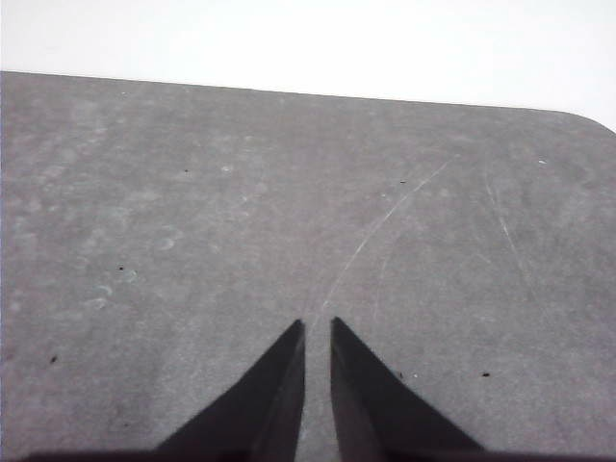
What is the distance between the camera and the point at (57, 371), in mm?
238 mm
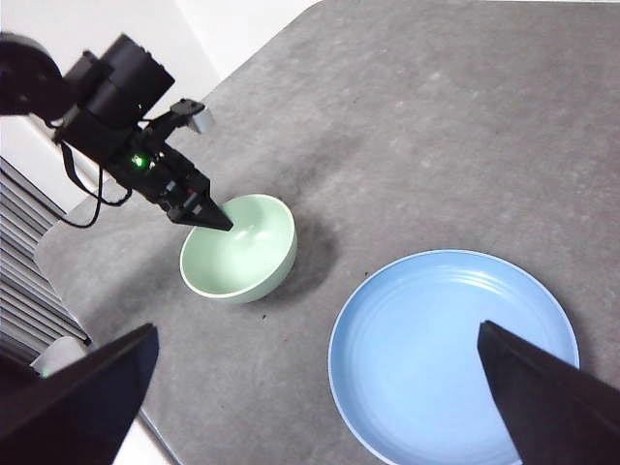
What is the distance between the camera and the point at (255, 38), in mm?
1196 mm
